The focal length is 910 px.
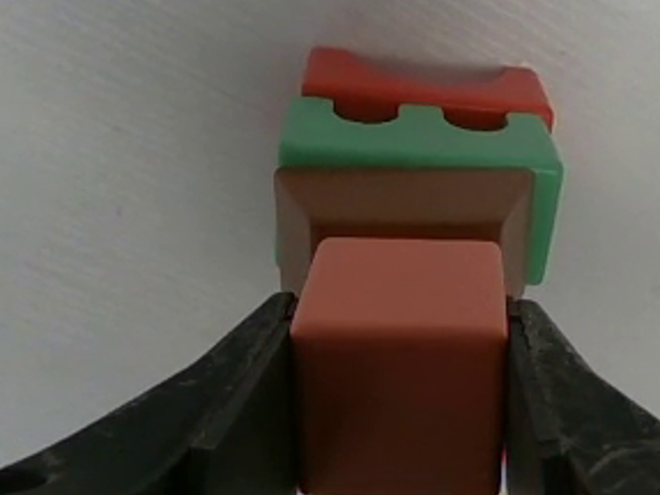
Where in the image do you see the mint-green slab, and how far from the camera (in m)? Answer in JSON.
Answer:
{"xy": [410, 141], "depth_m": 0.179}

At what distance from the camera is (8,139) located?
0.252 m

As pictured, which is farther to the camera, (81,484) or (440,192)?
(440,192)

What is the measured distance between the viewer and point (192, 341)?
0.926ft

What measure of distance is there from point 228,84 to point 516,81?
75mm

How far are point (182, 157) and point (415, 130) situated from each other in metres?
0.087

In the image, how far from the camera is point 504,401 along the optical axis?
0.127 meters

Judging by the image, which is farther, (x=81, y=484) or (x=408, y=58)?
(x=408, y=58)

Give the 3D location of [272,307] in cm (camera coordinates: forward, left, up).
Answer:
(13.9, 0.8, -0.9)

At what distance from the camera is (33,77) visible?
24.2 centimetres

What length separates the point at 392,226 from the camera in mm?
160

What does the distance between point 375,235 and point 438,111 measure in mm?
48

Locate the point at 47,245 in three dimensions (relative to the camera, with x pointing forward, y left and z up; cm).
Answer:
(26.8, 7.9, 0.1)

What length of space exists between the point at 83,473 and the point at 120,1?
0.569ft

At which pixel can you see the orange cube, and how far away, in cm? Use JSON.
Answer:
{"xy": [398, 404], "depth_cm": 12.8}

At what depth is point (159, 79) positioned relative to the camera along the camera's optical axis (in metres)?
0.240

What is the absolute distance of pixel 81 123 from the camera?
0.248 m

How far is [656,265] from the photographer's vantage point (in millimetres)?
260

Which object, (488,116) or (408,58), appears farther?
(408,58)
